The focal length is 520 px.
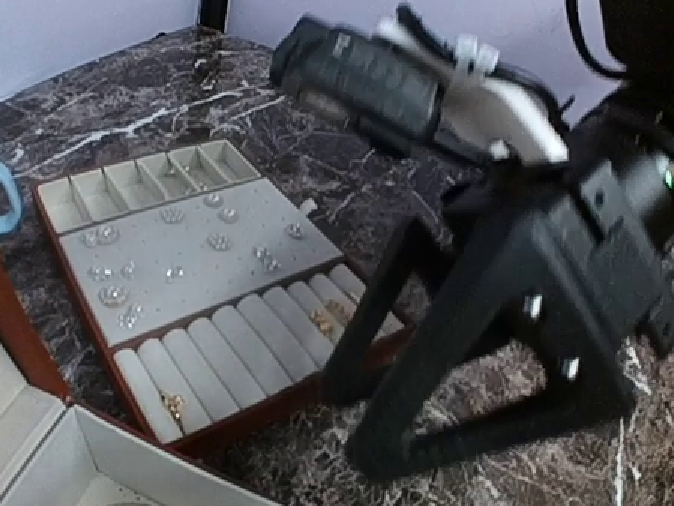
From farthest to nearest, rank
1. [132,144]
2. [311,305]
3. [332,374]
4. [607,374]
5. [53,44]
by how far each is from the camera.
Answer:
1. [53,44]
2. [132,144]
3. [311,305]
4. [332,374]
5. [607,374]

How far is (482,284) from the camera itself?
0.11m

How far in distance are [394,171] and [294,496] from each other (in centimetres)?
29.9

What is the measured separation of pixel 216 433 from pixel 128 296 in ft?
0.29

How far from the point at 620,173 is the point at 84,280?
24.9 cm

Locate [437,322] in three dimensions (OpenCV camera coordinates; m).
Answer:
(0.023, 0.016, 0.116)

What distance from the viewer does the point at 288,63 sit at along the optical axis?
132 mm

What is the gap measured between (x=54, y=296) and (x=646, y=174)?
291 mm

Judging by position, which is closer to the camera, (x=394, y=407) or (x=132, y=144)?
(x=394, y=407)

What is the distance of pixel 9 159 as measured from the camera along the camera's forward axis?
0.35 meters

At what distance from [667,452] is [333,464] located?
0.748 ft

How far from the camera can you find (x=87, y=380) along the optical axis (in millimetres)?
233

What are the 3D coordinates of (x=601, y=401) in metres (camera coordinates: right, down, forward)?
(0.067, 0.036, 0.115)

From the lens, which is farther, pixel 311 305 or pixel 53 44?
pixel 53 44

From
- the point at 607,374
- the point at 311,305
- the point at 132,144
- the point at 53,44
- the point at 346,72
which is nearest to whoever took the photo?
the point at 607,374

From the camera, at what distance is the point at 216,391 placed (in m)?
0.23

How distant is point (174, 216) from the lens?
0.30 m

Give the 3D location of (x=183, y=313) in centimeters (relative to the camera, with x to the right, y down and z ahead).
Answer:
(-7.7, 3.0, 25.1)

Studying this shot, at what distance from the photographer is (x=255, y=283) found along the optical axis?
278 mm

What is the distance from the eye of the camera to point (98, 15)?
1.689ft

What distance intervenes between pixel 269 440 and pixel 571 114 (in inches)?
20.51

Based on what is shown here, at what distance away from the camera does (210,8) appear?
684 mm

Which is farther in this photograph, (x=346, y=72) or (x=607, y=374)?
(x=346, y=72)
